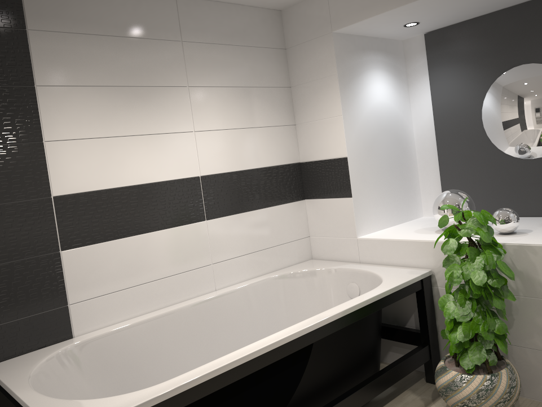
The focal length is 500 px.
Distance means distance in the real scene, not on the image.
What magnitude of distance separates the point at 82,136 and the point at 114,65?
45 cm

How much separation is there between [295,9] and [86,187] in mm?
1936

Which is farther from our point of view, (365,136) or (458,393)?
(365,136)

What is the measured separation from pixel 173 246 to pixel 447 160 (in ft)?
6.93

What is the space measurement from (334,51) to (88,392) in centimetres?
249

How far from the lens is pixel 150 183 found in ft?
9.51

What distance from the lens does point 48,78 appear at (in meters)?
2.53

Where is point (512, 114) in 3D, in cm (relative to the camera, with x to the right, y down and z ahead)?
(160, -58, 327)

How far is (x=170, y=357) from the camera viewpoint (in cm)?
283

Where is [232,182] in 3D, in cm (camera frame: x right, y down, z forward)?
(-25, -14, 329)

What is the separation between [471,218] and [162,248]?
1715mm

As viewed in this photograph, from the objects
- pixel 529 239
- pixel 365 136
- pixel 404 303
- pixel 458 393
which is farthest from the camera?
pixel 365 136

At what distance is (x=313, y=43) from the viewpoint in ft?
11.3

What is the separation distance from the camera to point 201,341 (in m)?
2.97

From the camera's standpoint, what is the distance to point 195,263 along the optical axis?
3092mm

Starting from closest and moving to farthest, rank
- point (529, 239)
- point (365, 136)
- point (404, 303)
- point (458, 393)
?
point (458, 393) → point (529, 239) → point (404, 303) → point (365, 136)

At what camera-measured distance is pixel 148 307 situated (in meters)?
2.88

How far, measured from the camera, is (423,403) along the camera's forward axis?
111 inches

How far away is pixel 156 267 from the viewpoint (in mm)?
2915

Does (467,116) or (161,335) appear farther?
(467,116)

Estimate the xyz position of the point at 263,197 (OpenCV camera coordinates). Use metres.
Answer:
(-0.05, -0.04, 3.47)

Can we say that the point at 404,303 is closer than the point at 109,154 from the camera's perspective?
No

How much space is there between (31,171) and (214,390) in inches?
55.1
